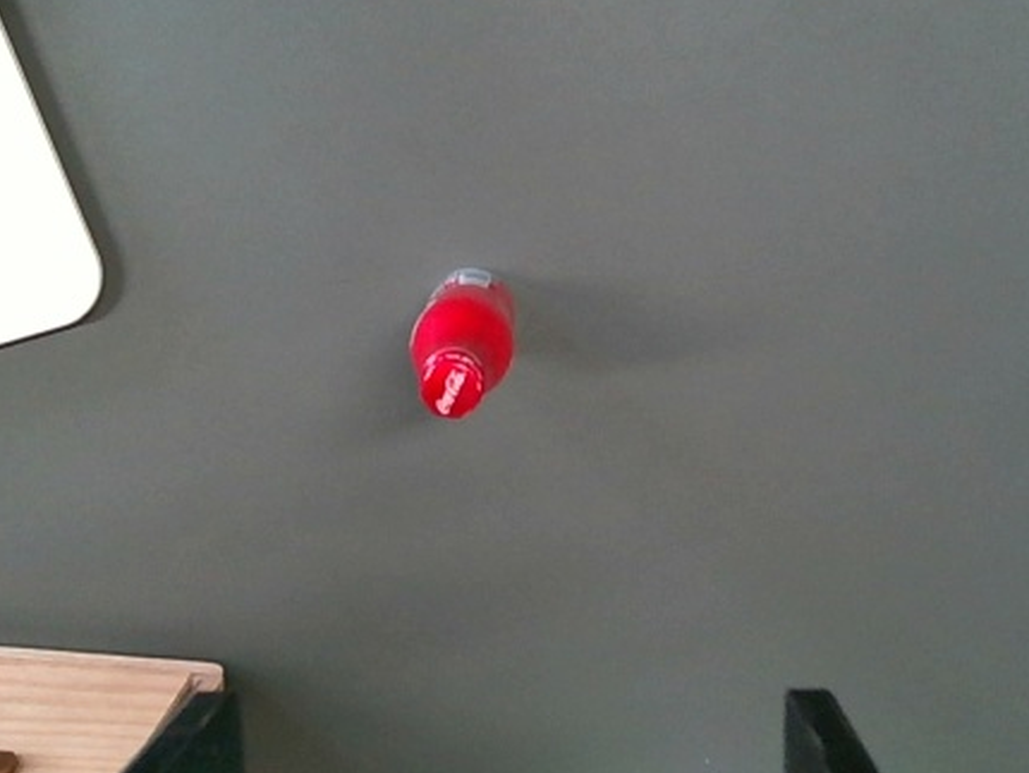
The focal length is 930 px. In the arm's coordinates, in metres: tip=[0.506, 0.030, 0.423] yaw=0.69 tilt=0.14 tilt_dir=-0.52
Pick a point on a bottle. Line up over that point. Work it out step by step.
Bottle: at (458, 350)
Where the gripper would land: (510, 315)
Offset right in the image ≈ -0.024 m
Offset up in the image ≈ 0.001 m
Image right, in the arm's axes = (cos(yaw), sin(yaw)) = (cos(0.69), sin(0.69)) = (0.771, 0.637)
Image up, in the arm's axes = (-sin(yaw), cos(yaw)) = (-0.637, 0.771)
Move = offset right × image right + offset up × image up = -0.024 × (0.771, 0.637) + 0.001 × (-0.637, 0.771) = (-0.019, -0.015) m
New position = tip + move = (0.506, 0.030) + (-0.019, -0.015) = (0.487, 0.015) m
Distance to move = √((-0.019)² + (-0.015)²) = 0.024 m
Already lined up (within 0.02 m)? 0.024 ≥ 0.02, so no
